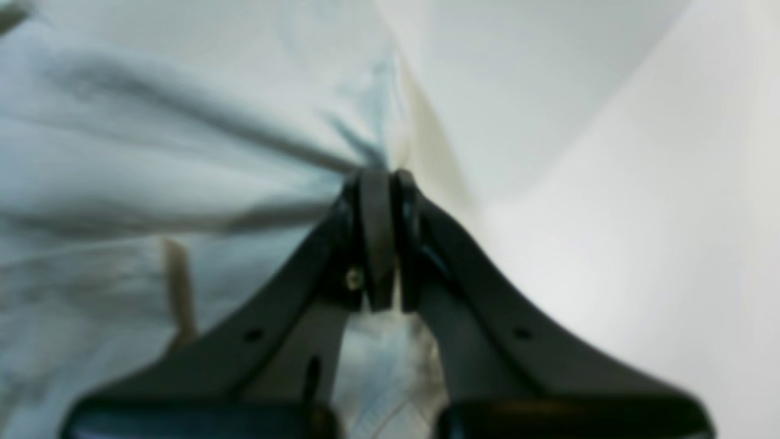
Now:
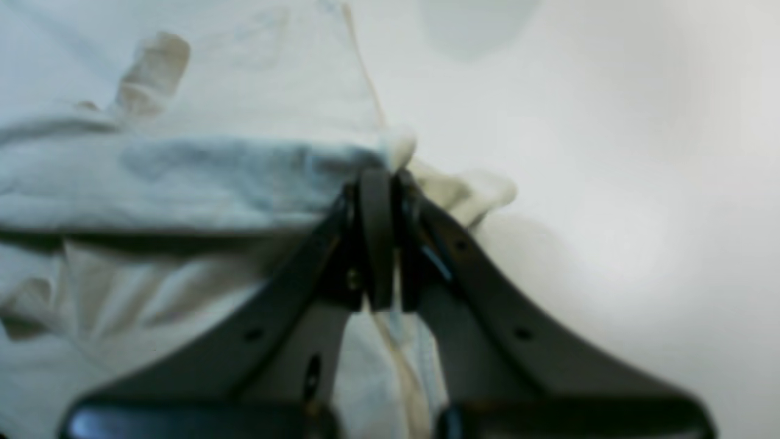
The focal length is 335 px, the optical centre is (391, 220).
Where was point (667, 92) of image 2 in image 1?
[728, 347]
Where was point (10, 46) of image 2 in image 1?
out of view
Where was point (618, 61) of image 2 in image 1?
[681, 280]
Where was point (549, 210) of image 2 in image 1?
out of view
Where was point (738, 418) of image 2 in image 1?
out of view
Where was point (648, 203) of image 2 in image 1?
out of view
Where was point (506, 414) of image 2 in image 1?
on the gripper
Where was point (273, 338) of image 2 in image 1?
on the gripper
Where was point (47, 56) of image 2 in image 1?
out of view
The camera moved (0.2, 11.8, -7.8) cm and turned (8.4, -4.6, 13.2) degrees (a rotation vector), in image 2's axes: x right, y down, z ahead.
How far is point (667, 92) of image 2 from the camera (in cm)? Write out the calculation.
Match in image 1: (728, 347)
Lens distortion: small
Corrected for the turn = (728, 347) rotated by (-8.4, 4.6, -13.2) degrees = (839, 323)
Parallax in y = 323 - 92 = 231 px
Pixels from centre = 323 - 220 = 103 px
Depth = (focal length * move down - pixels from centre * move ahead) / parallax = (335 * 11.8 - 103 * (-7.8)) / 231 = (3953 - (-803.4)) / 231 = 4756.4 / 231 = 20.6 cm
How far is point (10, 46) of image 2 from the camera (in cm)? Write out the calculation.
Match in image 1: out of view, so can't triangulate
Depth ~ 26.8 cm
